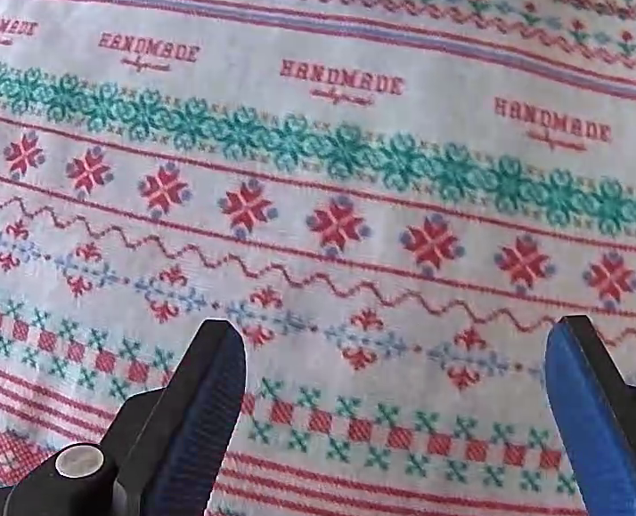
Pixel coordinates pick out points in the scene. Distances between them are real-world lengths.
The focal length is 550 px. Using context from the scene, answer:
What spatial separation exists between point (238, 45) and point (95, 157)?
6.6 cm

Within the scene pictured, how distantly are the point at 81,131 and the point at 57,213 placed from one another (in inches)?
1.23

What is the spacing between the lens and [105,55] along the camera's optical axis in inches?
8.20

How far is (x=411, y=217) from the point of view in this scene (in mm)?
188

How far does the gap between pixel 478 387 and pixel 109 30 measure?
186 millimetres

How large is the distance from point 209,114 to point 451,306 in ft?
0.341

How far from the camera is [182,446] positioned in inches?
3.44

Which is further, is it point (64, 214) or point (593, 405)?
point (64, 214)

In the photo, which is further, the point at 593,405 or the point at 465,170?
the point at 465,170

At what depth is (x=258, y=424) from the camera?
0.181 metres

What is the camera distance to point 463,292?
0.183m

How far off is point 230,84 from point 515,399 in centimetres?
14.3

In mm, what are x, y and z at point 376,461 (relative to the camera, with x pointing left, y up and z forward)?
(-16, -63, 176)

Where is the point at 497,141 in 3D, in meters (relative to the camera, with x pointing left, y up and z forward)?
(-0.059, 0.038, 0.187)

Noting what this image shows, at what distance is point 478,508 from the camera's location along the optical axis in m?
0.170

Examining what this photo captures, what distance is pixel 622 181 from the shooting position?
17.9 cm

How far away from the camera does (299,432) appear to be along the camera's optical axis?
180 millimetres

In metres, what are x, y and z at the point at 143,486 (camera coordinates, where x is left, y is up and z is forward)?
(0.025, -0.033, 0.077)

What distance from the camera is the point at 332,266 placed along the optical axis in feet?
0.620

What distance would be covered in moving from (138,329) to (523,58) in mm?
161
